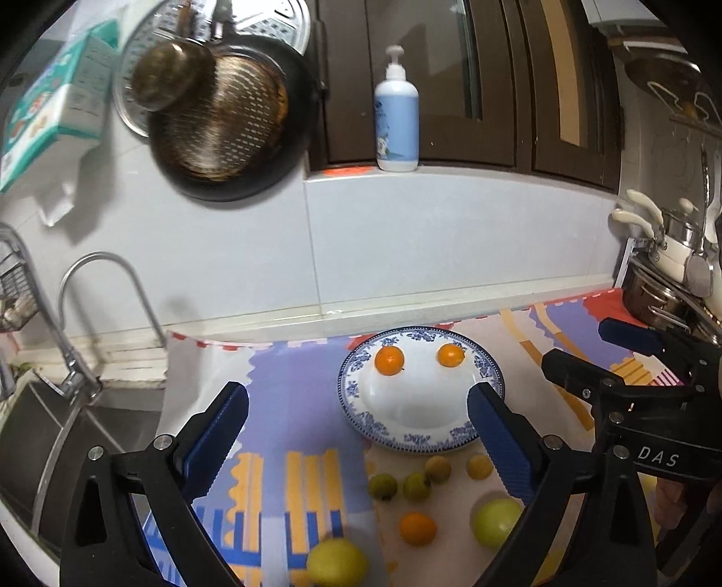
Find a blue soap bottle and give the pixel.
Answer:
(397,115)

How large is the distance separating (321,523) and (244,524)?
79 millimetres

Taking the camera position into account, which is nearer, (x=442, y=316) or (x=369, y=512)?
(x=369, y=512)

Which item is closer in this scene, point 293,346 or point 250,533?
point 250,533

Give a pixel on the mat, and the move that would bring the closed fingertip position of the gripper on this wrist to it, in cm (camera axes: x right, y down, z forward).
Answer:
[288,360], offset (-10.3, 4.5, 26.9)

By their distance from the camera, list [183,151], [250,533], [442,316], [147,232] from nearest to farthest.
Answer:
[250,533] → [183,151] → [147,232] → [442,316]

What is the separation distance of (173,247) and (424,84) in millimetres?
464

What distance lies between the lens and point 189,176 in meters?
0.258

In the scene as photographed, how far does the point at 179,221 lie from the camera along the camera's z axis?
0.317 meters

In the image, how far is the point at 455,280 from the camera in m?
0.431

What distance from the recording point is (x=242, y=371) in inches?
15.15

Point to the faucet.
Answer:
(139,283)

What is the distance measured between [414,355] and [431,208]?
212 millimetres

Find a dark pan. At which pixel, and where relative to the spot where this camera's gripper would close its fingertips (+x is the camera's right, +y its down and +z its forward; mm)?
(226,126), offset (-143, -232, 100)

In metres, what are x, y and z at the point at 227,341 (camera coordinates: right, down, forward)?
(-0.211, 0.055, 0.411)

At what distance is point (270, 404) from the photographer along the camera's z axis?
33.4 centimetres

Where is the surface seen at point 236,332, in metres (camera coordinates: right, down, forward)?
(-0.191, 0.040, 0.407)

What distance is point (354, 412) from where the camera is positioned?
0.307m

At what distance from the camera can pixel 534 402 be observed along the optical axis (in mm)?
296

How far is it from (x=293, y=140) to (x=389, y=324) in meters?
0.301

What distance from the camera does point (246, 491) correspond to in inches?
8.96

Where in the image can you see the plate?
(419, 445)
